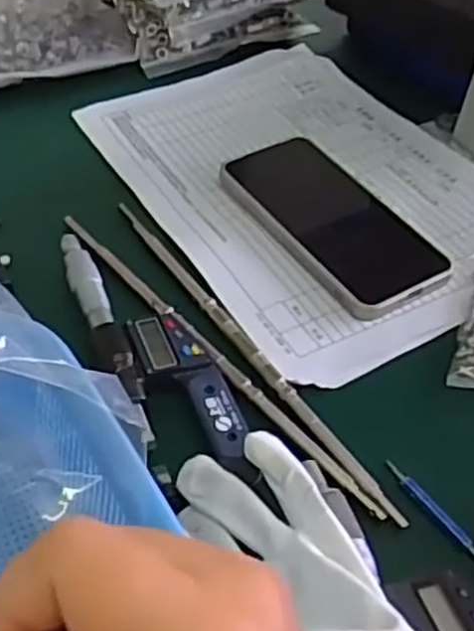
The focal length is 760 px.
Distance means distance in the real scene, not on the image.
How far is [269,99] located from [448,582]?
0.394 meters

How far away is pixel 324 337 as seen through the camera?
1.405 feet

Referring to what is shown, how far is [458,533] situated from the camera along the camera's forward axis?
35.0 cm

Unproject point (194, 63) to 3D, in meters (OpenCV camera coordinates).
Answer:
(-0.035, -0.203, 0.612)

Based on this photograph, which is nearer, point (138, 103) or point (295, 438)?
point (295, 438)

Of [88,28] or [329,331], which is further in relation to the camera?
[88,28]

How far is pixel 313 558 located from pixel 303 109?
378 millimetres

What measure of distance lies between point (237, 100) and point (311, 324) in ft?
0.769

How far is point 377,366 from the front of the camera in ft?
1.366

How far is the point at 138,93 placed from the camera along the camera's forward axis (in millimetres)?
589

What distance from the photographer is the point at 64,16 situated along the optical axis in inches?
23.42

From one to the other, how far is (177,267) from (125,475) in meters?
0.202

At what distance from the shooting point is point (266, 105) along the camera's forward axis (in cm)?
58.5

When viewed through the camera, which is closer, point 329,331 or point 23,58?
point 329,331

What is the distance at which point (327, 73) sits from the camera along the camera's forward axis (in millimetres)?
616

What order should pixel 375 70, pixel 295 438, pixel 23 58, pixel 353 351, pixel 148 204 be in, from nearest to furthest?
1. pixel 295 438
2. pixel 353 351
3. pixel 148 204
4. pixel 23 58
5. pixel 375 70

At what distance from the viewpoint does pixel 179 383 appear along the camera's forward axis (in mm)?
386

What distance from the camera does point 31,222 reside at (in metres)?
0.478

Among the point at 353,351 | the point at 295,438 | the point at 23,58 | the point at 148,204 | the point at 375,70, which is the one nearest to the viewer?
the point at 295,438

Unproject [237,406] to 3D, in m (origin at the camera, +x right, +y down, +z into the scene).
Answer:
(0.000, 0.045, 0.380)

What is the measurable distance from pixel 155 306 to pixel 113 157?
154 mm

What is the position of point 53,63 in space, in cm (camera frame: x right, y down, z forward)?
(-14.3, -19.7, 58.4)

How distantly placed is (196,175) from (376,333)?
0.562 feet
